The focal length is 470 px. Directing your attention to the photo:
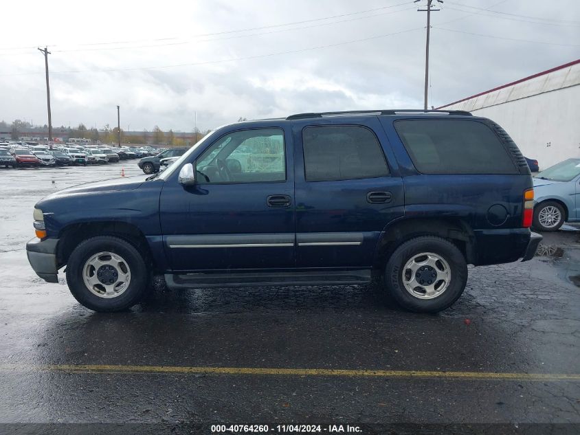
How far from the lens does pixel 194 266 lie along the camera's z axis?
15.4 feet

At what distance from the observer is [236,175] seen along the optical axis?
466 cm

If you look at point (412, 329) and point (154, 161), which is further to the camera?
point (154, 161)

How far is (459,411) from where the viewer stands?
9.86 ft

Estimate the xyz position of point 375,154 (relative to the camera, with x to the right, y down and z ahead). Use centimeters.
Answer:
(85, -62, 467)

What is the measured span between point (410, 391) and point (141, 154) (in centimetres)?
6712

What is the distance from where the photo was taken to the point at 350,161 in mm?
4668

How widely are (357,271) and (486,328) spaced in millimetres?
1304

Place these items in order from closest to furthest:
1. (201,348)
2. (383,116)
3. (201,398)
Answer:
1. (201,398)
2. (201,348)
3. (383,116)

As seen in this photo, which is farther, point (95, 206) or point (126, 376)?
point (95, 206)

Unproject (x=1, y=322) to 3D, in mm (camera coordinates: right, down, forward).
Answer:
(-2815, 1027, 4603)

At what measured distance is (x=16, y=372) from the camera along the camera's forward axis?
3.59 m

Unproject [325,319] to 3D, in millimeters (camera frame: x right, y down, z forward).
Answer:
(346, 1001, 4610)

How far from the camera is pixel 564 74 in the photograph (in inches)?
926

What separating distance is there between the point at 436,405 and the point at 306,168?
244cm

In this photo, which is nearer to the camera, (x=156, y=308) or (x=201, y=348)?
(x=201, y=348)

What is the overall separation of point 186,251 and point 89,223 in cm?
102

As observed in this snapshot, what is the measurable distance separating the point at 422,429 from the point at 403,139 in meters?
2.81

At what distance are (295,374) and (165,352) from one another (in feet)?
3.79

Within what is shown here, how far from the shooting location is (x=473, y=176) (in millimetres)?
4622

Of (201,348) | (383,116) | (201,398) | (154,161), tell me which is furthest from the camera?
(154,161)

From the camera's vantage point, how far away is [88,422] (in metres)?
2.91

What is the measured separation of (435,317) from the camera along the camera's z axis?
4677 mm
